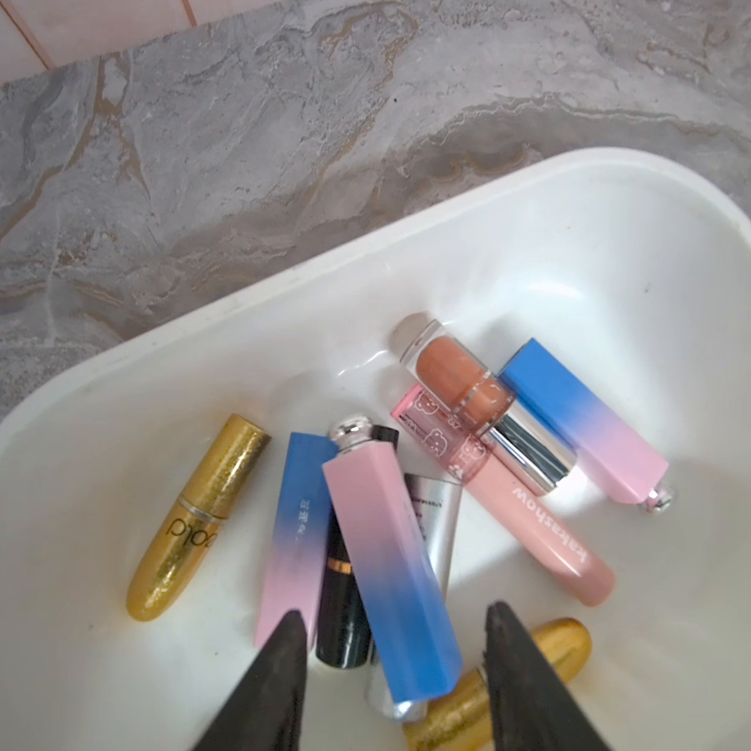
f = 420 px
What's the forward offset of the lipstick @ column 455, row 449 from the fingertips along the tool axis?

It's 68 mm.

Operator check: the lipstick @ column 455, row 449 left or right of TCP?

From what I can see, right.

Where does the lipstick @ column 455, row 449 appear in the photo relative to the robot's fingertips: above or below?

The lipstick @ column 455, row 449 appears above the robot's fingertips in the photo.

